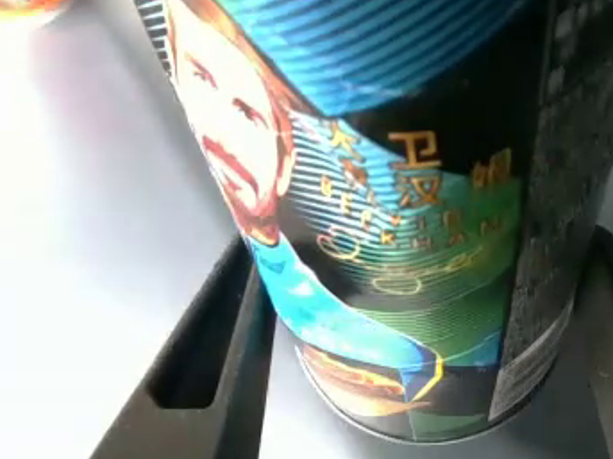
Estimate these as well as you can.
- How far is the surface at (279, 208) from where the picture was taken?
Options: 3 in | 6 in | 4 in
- 3 in
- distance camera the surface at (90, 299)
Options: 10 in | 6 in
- 10 in
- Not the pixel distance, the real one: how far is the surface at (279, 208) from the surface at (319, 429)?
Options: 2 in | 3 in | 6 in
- 6 in
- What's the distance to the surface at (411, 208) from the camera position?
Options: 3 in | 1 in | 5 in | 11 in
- 3 in
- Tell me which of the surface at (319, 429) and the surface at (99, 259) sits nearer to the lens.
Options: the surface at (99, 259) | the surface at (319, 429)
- the surface at (319, 429)
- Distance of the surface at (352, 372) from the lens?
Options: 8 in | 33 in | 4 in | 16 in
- 4 in
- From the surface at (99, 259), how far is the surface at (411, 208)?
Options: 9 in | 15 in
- 9 in
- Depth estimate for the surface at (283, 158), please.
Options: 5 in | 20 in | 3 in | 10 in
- 3 in
